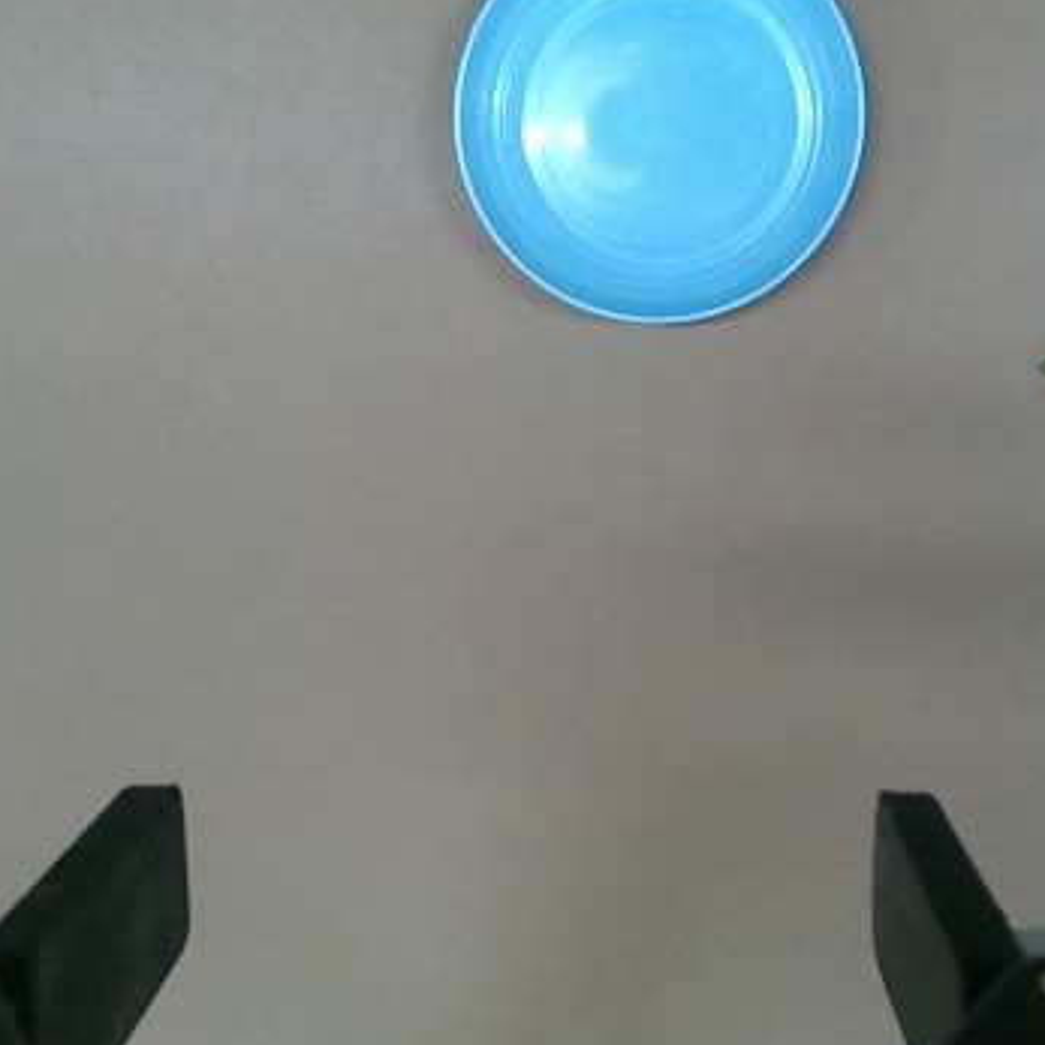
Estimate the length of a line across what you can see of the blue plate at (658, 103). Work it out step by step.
Physical size: about 19.8 cm
Opposite edges: (456, 112), (862, 112)
Size in pixels = 862 - 456 = 406 px
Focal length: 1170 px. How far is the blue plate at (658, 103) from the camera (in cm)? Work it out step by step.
Depth = focal length * physical size / size in pixels = 1170 * 19.8 / 406 = 57.1 cm
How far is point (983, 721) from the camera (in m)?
0.63
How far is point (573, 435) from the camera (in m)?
0.61
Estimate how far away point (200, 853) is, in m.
0.65
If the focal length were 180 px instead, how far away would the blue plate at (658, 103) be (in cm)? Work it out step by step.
Depth = focal length * physical size / size in pixels = 180 * 19.8 / 406 = 8.8 cm
